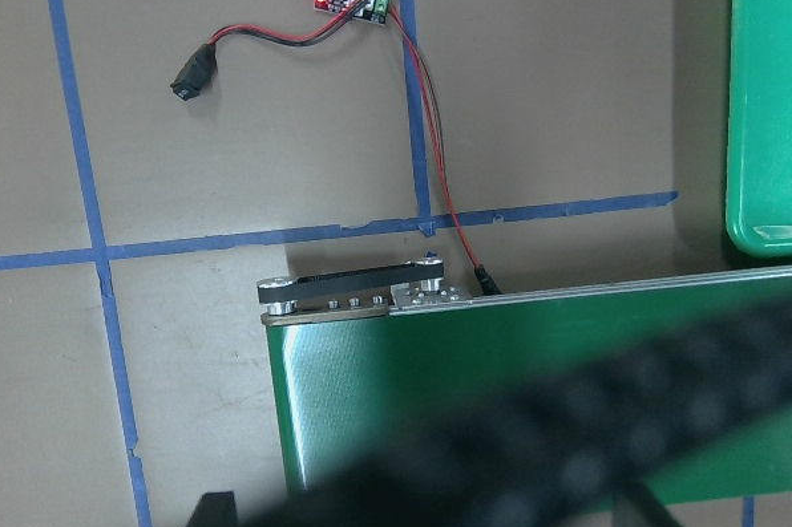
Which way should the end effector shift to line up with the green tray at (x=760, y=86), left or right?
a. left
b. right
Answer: b.
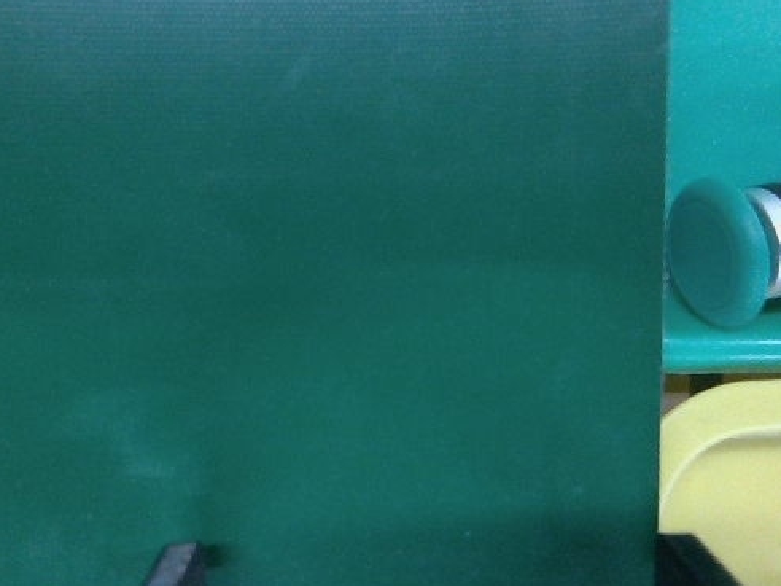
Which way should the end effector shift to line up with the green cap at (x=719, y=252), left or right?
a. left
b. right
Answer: b.
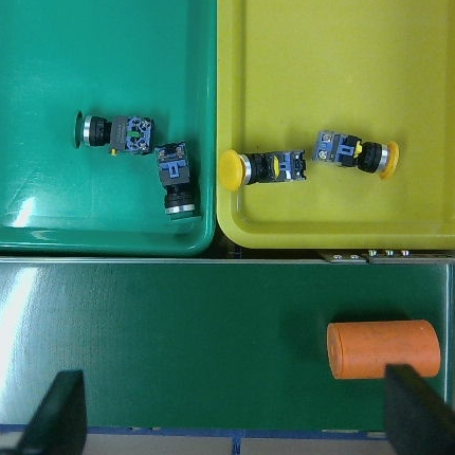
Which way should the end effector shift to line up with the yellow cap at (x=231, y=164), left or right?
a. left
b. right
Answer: b.
